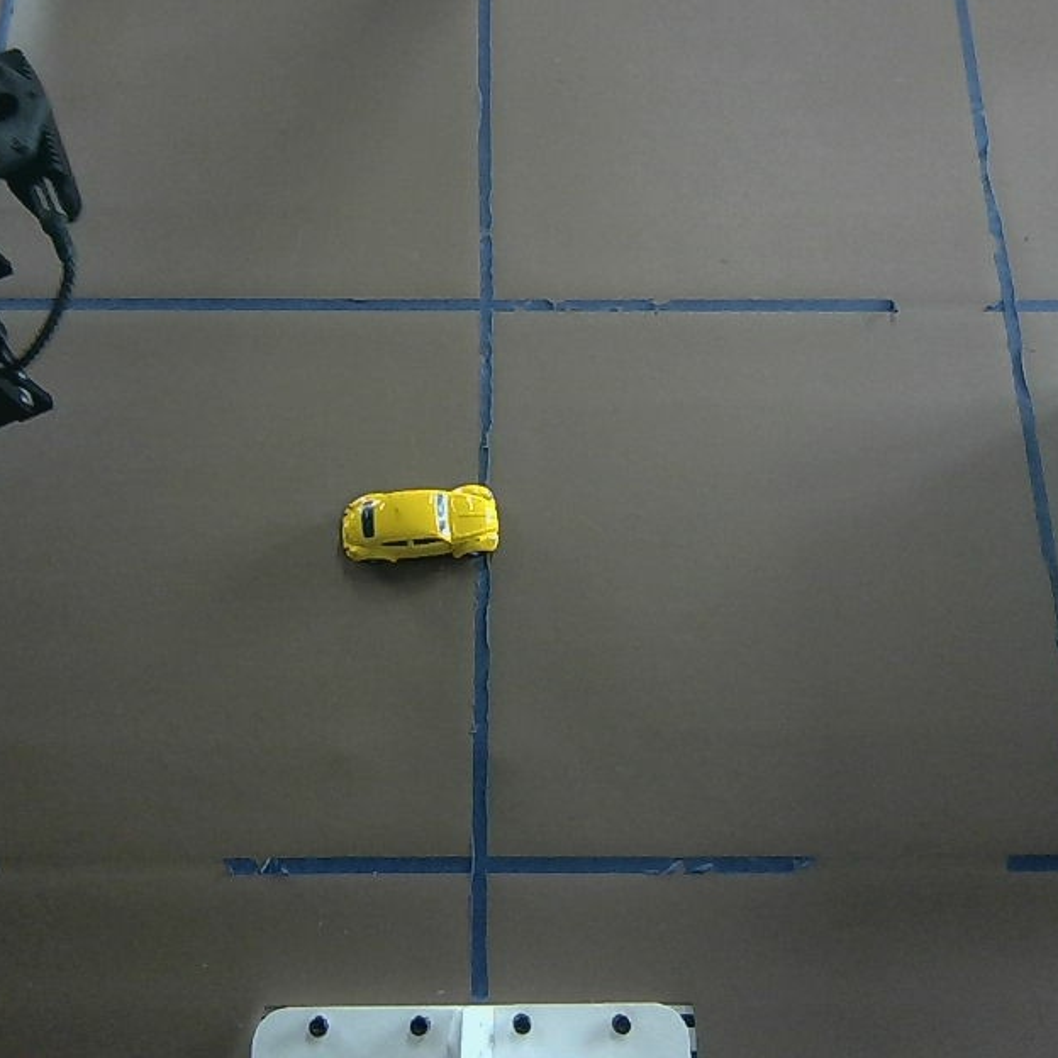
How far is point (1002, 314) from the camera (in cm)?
89.9
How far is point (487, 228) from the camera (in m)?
0.925
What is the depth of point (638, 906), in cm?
75.0
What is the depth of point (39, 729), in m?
0.785
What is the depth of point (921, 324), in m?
0.895
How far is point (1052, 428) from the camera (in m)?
0.861
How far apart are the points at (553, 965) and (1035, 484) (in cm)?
47.3
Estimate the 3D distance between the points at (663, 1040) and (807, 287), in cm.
53.2
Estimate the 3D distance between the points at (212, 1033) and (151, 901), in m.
0.087
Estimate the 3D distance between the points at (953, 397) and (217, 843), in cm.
60.2
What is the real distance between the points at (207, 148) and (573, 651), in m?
0.491
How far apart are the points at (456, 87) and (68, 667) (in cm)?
54.0
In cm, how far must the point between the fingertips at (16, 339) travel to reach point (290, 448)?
22.8
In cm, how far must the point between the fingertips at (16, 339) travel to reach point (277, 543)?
23.2
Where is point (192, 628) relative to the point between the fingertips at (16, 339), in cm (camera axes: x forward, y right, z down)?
13.5, 6.4, 18.5
